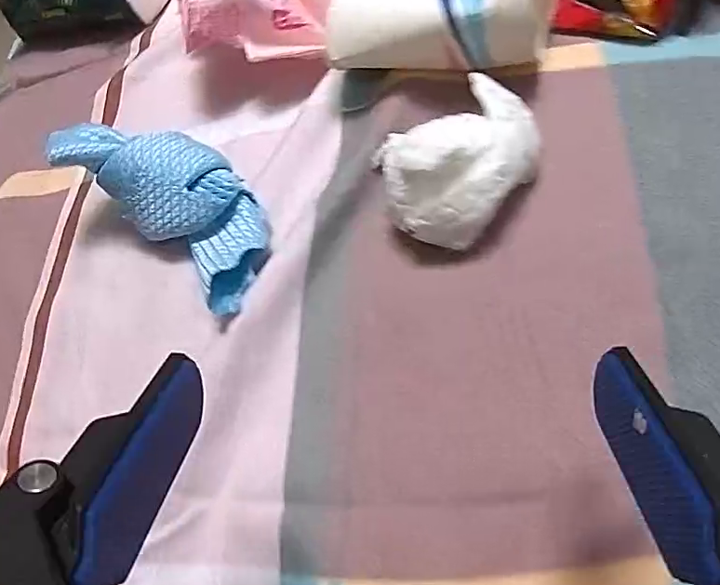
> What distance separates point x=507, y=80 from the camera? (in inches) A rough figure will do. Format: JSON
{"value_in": 9}
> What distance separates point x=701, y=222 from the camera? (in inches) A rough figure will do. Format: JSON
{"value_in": 7}
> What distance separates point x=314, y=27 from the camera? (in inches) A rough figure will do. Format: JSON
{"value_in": 10}
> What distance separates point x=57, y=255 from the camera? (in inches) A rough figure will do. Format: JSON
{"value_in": 10}
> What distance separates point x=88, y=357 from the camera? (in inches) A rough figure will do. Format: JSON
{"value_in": 9}
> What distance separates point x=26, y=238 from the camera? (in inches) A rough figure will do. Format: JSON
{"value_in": 11}
